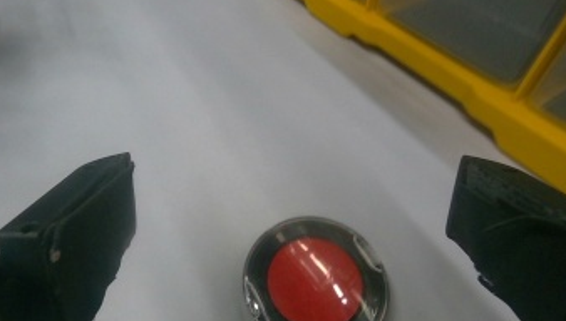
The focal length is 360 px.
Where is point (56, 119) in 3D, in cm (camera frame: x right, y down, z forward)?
(-15.0, -2.7, 22.7)

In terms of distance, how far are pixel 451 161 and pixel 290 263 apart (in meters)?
0.115

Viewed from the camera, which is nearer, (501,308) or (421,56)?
(501,308)

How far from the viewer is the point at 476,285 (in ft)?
0.549

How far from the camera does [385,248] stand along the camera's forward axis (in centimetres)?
17.7

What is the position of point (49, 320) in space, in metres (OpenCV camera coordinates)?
(-0.041, 0.028, 0.060)

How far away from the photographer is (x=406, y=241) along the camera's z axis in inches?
7.09

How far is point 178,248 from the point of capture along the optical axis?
17.3 cm

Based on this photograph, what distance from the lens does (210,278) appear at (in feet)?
0.538

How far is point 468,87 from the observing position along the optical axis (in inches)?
8.82

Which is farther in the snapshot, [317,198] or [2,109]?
[2,109]

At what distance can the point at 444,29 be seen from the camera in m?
0.234

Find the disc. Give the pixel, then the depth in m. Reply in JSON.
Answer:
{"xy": [315, 283], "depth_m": 0.156}

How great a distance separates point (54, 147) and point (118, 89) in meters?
0.061

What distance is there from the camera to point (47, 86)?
248mm

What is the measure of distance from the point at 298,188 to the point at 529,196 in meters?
0.133

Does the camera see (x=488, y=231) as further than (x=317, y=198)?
No

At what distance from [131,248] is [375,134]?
152mm
